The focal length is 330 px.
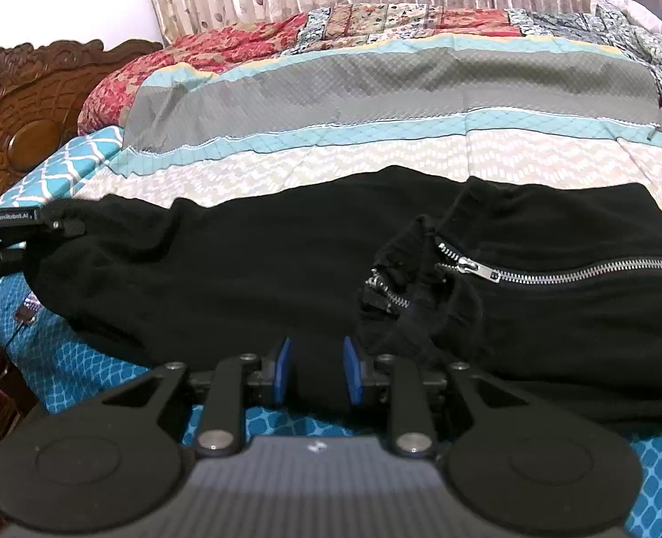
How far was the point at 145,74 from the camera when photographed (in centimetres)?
79.6

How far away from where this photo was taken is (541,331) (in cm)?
14.8

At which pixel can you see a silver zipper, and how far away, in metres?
(547,280), 0.167 metres

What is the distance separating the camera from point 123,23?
3.190 ft

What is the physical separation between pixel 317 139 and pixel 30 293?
51.6 cm

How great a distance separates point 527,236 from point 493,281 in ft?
0.146

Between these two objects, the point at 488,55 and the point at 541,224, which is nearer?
the point at 541,224

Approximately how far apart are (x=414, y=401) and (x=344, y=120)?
0.546 metres

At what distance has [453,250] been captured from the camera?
20.1 cm

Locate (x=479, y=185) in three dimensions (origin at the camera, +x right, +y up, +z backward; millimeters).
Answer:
(105, 58, -214)

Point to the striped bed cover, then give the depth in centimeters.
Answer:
(367, 150), 42.6 centimeters

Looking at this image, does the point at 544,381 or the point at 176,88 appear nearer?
the point at 544,381

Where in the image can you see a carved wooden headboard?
[20,123]

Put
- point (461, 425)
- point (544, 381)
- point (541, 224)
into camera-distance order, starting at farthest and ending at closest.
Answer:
point (541, 224)
point (544, 381)
point (461, 425)

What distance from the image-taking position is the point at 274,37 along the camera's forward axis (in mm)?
907

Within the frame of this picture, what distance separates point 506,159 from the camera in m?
0.314

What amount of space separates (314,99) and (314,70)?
74 millimetres

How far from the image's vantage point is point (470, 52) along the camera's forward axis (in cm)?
50.0

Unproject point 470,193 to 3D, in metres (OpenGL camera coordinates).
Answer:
(0.095, 0.051, -0.211)

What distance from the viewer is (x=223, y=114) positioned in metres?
0.681
